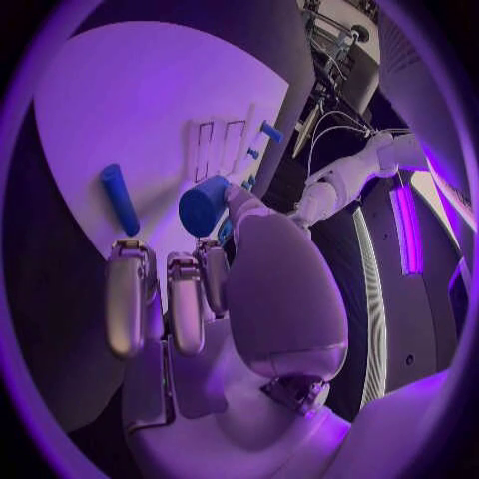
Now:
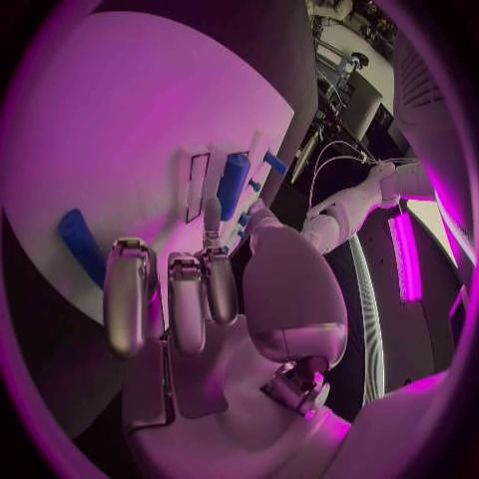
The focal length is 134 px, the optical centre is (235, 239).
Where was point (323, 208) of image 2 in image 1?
[321, 175]
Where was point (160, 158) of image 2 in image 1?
[174, 128]
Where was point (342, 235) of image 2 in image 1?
[340, 201]
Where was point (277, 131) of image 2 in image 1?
[273, 103]
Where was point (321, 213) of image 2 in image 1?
[319, 180]
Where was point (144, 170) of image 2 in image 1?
[162, 137]
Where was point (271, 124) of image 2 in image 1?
[266, 97]
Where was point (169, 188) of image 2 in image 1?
[181, 152]
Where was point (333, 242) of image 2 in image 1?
[331, 209]
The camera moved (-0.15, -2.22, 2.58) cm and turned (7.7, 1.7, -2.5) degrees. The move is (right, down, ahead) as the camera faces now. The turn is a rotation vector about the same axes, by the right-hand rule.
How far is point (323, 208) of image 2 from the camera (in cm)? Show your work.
In image 1: (321, 175)
Lens distortion: too large to triangulate
Estimated depth ≈ 32.2 cm
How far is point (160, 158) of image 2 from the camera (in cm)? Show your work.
In image 1: (174, 128)
Lens distortion: too large to triangulate
Estimated depth ≈ 7.6 cm
